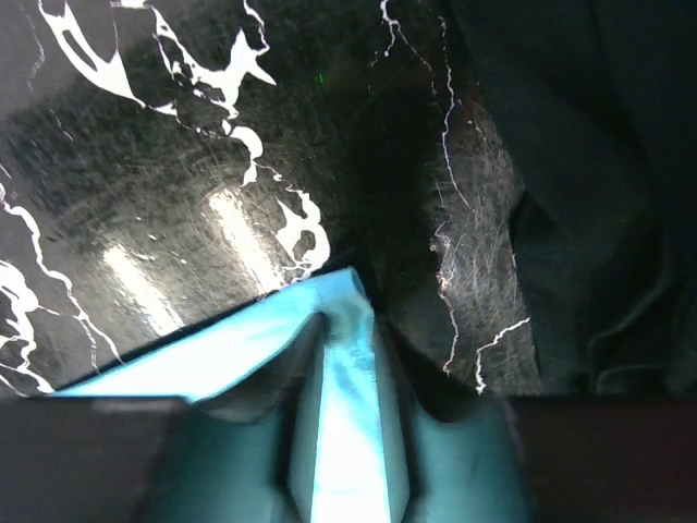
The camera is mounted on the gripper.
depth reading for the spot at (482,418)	3.6 cm
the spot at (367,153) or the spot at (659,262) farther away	The spot at (367,153)
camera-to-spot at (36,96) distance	11.7 cm
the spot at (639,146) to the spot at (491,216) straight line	4.3 cm
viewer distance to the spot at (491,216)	13.1 cm
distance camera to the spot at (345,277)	13.8 cm
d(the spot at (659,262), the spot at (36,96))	16.8 cm
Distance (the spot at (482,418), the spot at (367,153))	9.8 cm
